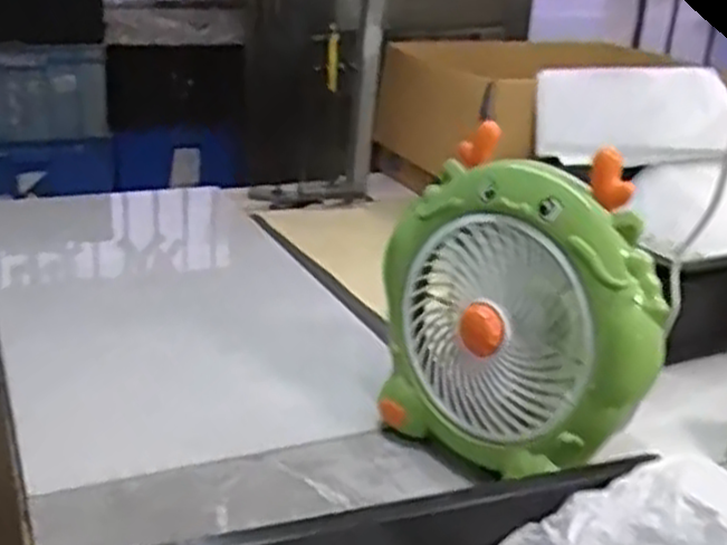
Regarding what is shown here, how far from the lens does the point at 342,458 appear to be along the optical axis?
700 millimetres

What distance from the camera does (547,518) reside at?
1.746ft

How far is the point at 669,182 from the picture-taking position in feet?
3.96

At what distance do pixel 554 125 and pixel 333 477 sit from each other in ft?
2.13

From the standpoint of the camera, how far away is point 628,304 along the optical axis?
1.864 feet

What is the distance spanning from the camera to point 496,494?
51.7 centimetres

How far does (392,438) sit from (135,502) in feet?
0.71

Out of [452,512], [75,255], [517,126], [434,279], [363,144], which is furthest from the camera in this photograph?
[75,255]

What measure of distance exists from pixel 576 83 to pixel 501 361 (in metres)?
0.63

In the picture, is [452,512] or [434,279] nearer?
[452,512]

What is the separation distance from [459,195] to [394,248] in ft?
0.23

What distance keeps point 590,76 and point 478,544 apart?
78.9 centimetres

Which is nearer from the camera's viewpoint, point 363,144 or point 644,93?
point 644,93

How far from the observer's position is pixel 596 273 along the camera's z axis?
0.57m

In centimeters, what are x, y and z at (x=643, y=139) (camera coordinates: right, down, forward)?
(38.6, -18.4, 118.5)

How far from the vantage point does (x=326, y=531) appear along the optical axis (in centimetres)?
48.2

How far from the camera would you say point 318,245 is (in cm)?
129.8

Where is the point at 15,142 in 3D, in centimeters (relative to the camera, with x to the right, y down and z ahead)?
(-86.7, -32.4, 205.9)

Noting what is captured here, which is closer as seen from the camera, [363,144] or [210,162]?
[363,144]

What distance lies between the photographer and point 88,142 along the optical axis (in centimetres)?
212.6

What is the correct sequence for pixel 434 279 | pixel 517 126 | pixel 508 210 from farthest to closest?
pixel 517 126 > pixel 434 279 > pixel 508 210

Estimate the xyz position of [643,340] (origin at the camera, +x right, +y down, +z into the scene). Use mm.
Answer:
(186, 45, 573)

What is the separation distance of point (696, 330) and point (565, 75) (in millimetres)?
404
